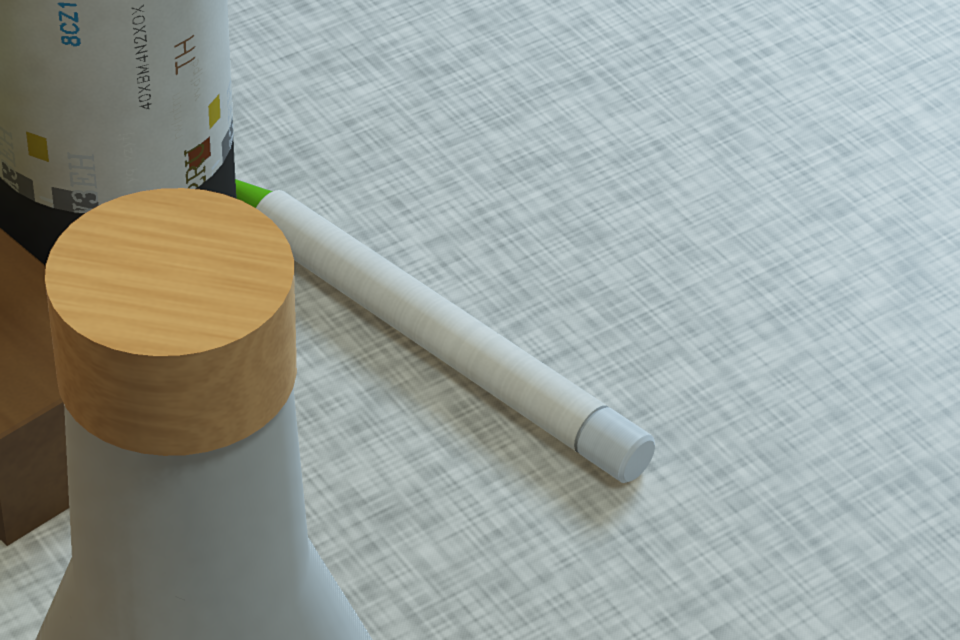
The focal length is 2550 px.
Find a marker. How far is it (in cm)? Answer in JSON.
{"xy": [457, 337], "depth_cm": 61.6}
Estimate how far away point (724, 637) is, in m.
0.567
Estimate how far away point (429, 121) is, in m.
0.694
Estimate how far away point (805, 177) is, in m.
0.682
